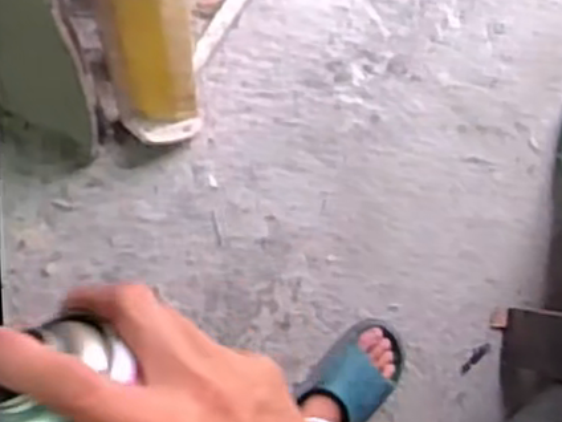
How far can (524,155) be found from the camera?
4.883 ft

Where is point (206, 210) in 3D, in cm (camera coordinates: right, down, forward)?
(-11.5, 0.0, 148.5)

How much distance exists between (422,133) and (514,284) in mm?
295

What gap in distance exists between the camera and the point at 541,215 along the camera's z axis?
58.58 inches

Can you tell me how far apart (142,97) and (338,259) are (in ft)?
1.291

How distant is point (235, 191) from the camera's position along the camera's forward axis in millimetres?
1487

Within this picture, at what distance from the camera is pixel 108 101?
1415 millimetres

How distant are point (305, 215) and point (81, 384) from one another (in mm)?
1168

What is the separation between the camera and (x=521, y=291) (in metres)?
1.500

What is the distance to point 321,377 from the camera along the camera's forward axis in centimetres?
145.7

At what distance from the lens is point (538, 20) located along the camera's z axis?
4.868ft

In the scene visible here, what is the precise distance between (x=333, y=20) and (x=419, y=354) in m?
0.558

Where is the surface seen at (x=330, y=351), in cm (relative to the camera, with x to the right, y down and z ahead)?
(8.0, 22.5, 147.8)

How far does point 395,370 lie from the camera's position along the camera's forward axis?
1465 mm

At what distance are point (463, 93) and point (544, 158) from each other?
0.172 m

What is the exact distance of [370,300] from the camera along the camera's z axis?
1.498 m

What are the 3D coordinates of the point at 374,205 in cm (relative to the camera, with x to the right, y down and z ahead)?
(15.1, -1.0, 149.1)

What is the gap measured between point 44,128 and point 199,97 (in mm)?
233
